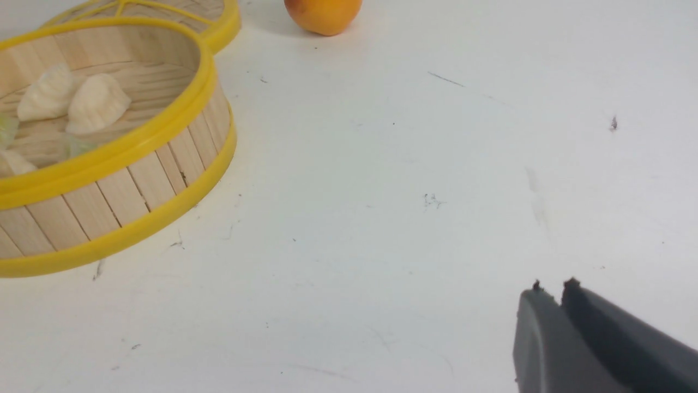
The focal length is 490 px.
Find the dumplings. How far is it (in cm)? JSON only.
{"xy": [96, 102], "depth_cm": 35.7}
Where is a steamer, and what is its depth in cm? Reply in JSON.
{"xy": [108, 191], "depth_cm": 28.5}
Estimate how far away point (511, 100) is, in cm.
39.0
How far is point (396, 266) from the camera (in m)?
0.280
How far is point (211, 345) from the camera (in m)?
0.253
